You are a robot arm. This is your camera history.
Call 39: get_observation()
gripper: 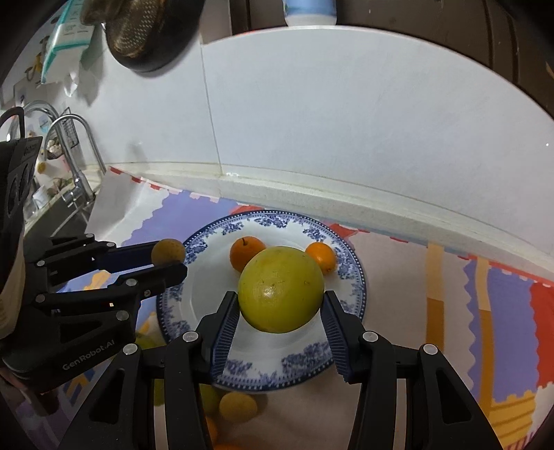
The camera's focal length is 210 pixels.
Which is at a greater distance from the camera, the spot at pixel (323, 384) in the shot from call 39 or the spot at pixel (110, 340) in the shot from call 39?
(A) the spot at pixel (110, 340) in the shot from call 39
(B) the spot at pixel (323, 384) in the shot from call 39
B
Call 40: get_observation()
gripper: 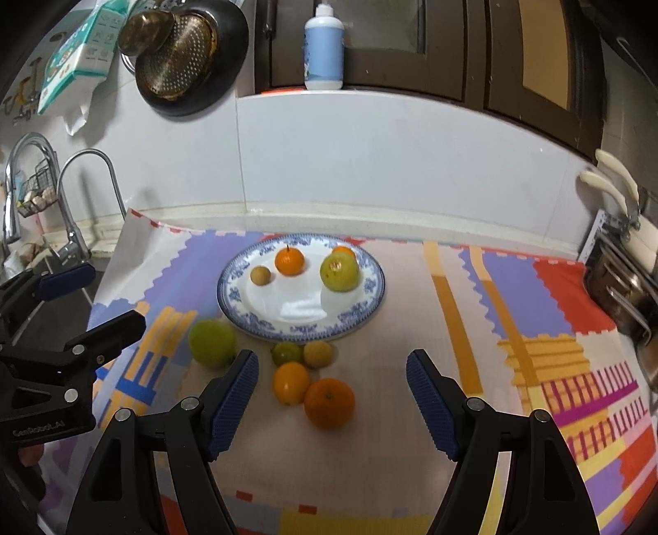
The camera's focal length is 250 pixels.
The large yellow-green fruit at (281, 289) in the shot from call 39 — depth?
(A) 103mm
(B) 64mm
A
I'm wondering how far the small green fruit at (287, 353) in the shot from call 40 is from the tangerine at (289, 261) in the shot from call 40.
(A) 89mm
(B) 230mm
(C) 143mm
C
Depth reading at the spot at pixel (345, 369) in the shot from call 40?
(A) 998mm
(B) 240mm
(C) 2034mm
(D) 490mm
B
